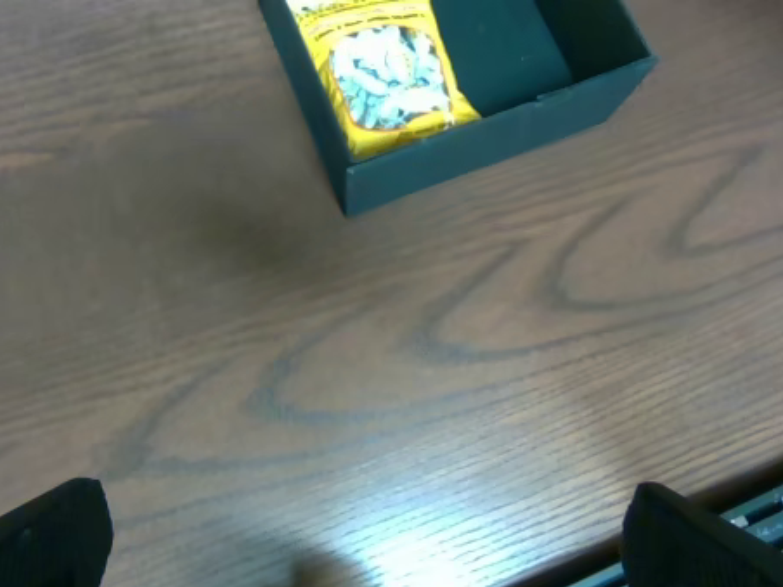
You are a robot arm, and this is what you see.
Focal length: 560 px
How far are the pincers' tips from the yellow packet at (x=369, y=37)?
13.9 inches
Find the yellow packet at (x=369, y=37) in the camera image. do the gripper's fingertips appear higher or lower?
lower
